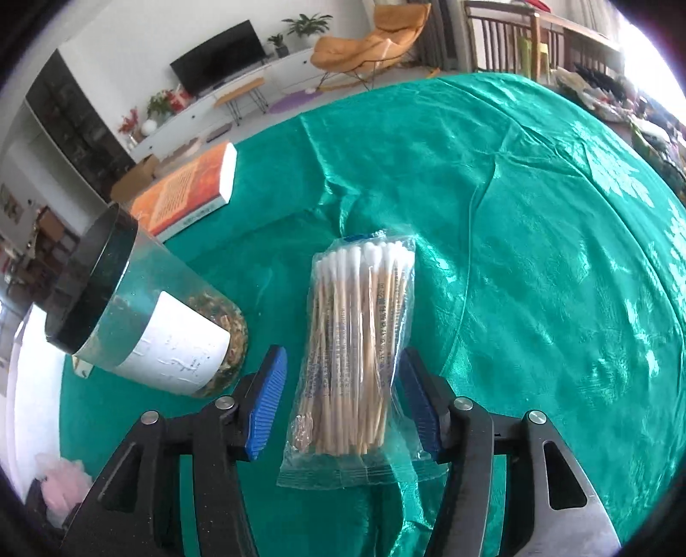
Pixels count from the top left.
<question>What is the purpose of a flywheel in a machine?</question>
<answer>A flywheel stores rotational energy and helps to keep the machine's speed steady.</answer>
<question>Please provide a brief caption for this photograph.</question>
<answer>Packaged cotton swabs on a green-covered table</answer>
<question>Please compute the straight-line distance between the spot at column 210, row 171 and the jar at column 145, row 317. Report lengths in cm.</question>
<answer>26.4</answer>
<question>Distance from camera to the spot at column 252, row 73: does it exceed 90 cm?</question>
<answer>Yes</answer>
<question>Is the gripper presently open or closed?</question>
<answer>The gripper is open, with its two fingers apart.</answer>
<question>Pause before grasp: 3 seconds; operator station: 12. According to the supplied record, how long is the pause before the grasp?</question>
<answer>The pause before the grasp is 3 seconds.</answer>
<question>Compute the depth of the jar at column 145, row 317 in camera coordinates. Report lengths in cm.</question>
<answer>9.6</answer>
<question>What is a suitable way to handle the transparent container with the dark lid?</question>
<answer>Grip its body firmly, keeping it upright.</answer>
